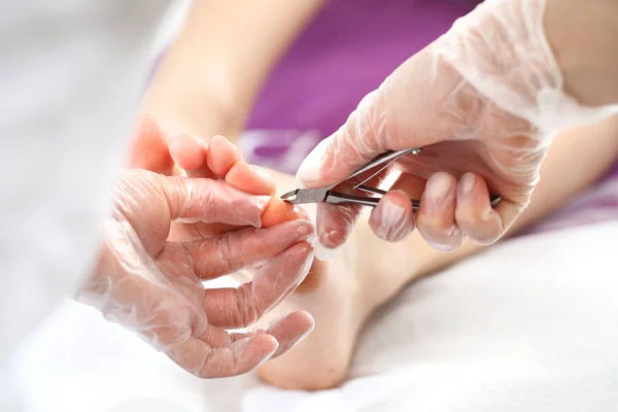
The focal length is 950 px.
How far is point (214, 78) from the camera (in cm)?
79.0
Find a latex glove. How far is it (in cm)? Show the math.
Position in the image: (180, 269)
Endpoints: (106, 221), (308, 331)
Apparent size = √((308 − 106)² + (331 − 221)²) = 230 px
Actual size ≈ 14.0 cm
Distance = focal length × actual size ÷ apparent size = 950 × 14.0 ÷ 230 = 57.8 cm
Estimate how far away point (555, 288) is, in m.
0.72
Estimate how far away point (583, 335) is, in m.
0.68
